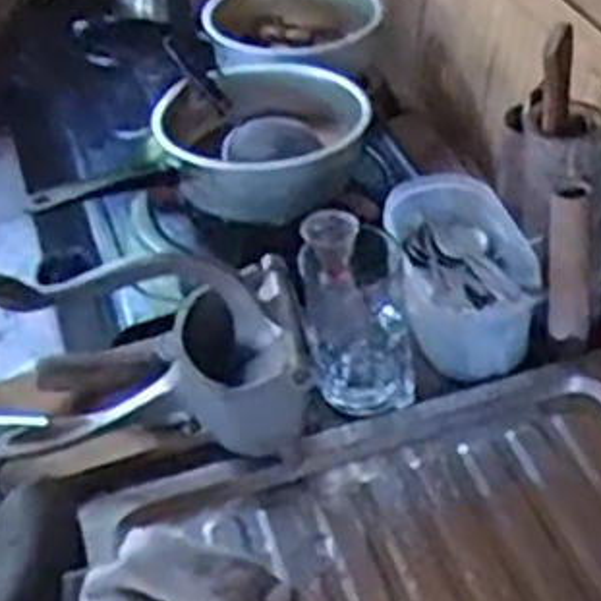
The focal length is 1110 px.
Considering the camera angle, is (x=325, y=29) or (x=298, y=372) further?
(x=325, y=29)

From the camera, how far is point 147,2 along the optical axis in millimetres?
1313

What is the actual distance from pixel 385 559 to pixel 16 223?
665 millimetres

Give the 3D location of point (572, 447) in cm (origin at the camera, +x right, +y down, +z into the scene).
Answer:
(20.1, 10.9, 82.0)

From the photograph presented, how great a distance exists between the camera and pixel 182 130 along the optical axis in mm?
1082

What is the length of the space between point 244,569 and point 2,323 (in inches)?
19.58

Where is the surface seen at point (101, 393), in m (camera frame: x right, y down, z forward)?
(-0.151, 0.070, 0.866)

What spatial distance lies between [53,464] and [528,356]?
0.357 metres

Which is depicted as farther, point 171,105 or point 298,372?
point 171,105

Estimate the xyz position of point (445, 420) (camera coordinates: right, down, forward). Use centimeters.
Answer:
(10.6, 8.7, 81.3)

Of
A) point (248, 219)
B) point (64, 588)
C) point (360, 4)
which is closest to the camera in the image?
point (64, 588)

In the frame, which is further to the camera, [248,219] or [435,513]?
[248,219]

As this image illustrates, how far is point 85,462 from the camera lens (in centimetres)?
80.8

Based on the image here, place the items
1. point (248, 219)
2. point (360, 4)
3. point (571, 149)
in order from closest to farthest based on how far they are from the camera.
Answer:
point (571, 149)
point (248, 219)
point (360, 4)

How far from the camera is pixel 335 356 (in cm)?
83.9

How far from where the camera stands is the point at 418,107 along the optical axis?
4.300 feet

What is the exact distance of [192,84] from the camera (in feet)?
3.534

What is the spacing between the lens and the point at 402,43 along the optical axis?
1.352 meters

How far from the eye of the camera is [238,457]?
0.802 meters

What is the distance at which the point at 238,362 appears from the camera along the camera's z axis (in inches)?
30.38

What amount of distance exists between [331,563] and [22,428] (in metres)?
0.241

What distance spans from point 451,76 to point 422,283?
17.90 inches

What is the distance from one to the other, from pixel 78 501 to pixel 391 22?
0.810 m
